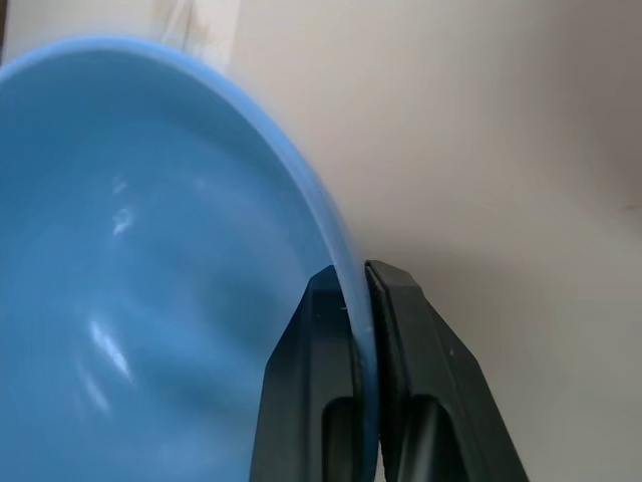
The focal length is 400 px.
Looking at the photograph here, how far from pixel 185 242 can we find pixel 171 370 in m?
0.04

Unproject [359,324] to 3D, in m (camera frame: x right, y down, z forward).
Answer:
(0.006, 0.014, 0.069)

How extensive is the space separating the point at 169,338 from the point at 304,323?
0.286ft

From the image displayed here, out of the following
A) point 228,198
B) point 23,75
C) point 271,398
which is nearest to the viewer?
point 271,398

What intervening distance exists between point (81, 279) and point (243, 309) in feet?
0.20

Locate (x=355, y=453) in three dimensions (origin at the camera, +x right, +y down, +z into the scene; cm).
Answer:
(0.5, 3.3, 6.2)

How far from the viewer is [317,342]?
0.210ft

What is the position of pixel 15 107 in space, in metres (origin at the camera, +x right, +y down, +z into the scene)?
(-0.075, -0.033, 0.095)

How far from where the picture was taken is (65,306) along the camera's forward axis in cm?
14.0

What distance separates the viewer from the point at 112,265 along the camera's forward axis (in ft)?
0.45

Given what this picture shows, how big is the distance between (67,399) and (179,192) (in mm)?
85

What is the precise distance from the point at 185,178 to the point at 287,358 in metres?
0.07

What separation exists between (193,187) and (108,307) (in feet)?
0.19

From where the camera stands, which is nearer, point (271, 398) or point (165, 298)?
point (271, 398)

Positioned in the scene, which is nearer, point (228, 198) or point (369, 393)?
point (369, 393)

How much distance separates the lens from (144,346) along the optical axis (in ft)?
0.45

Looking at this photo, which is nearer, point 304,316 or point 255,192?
point 304,316

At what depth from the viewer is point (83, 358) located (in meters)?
0.14

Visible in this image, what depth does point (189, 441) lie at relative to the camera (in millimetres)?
133

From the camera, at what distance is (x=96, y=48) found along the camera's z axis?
0.08 metres

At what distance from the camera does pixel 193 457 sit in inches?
5.18

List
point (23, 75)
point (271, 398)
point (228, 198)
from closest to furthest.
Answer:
point (271, 398) < point (23, 75) < point (228, 198)

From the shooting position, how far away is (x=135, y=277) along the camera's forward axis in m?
0.14
